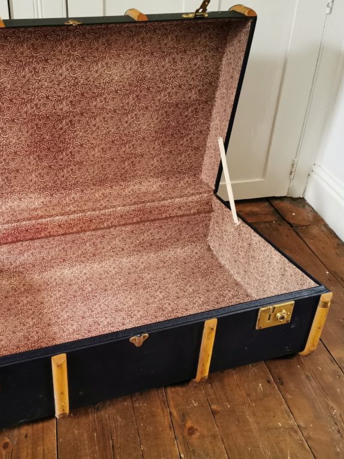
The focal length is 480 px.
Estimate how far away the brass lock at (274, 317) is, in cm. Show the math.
Opposite edges: (255, 329), (293, 301)
True size ≈ 10.1 cm
Apparent size = sqrt((293 - 255)^2 + (329 - 301)^2) = 47 px
Distance from the camera = focal length * true size / apparent size = 480 * 10.1 / 47 = 103.1 cm
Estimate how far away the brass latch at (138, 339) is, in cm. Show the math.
Opposite edges: (129, 341), (148, 336)
True size ≈ 4.0 cm
Apparent size = sqrt((148 - 129)^2 + (341 - 336)^2) = 20 px
Distance from the camera = focal length * true size / apparent size = 480 * 4.0 / 20 = 96.0 cm
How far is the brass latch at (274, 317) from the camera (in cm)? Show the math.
Opposite edges: (255, 328), (294, 301)
True size ≈ 10.1 cm
Apparent size = sqrt((294 - 255)^2 + (328 - 301)^2) = 47 px
Distance from the camera = focal length * true size / apparent size = 480 * 10.1 / 47 = 103.1 cm
